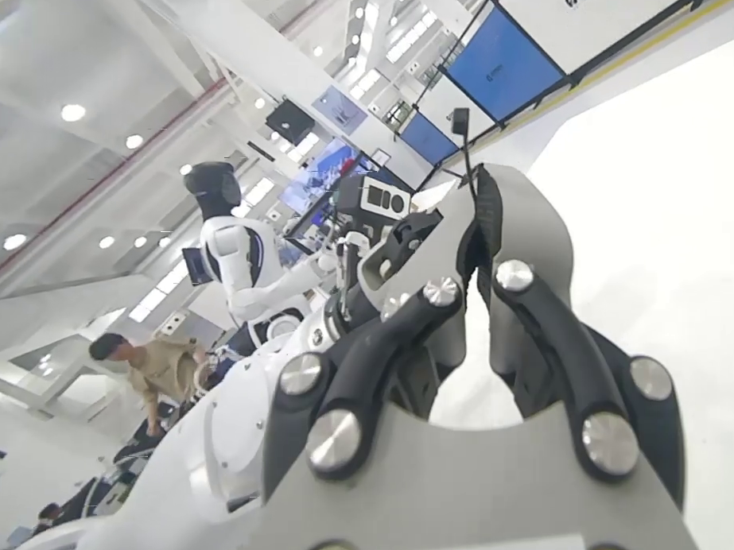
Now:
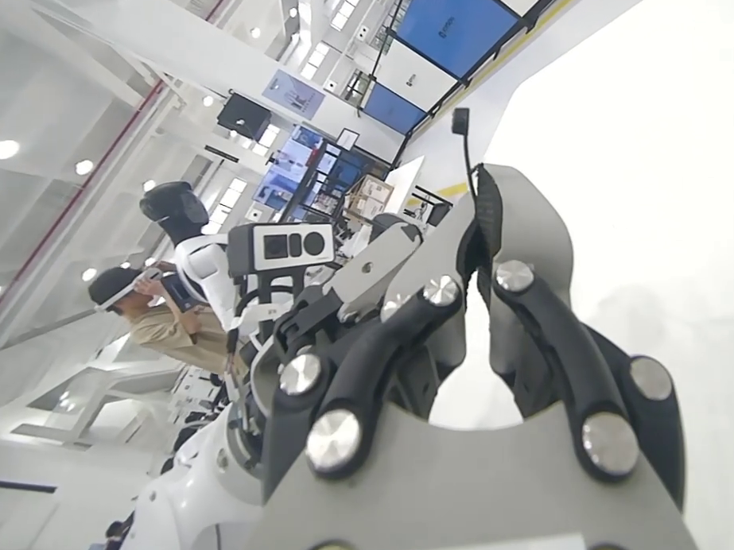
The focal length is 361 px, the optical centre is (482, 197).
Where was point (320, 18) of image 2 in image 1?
[378, 48]
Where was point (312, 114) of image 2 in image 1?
[352, 131]
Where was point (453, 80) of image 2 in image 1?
[491, 122]
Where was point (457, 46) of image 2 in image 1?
[501, 91]
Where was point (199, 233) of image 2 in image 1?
[229, 213]
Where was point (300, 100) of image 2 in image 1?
[344, 116]
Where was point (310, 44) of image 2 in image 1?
[364, 69]
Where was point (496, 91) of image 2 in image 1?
[531, 137]
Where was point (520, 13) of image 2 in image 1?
[566, 71]
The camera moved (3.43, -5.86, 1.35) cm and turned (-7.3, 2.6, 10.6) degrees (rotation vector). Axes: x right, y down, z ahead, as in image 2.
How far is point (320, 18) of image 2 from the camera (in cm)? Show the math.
Same point in image 1: (378, 48)
Lens distortion: small
Corrected for the turn = (378, 48) rotated by (7.3, -2.6, -10.6) degrees = (321, 14)
Shift in y = 14 − 18 = -4 px, too small to triangulate
Depth by eye ≈ 605.5 cm
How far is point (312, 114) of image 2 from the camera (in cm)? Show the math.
Same point in image 1: (352, 131)
Lens distortion: small
Corrected for the turn = (352, 131) rotated by (7.3, -2.6, -10.6) degrees = (314, 109)
Shift in y = 109 − 114 = -5 px, too small to triangulate
Depth by eye ≈ 515.6 cm
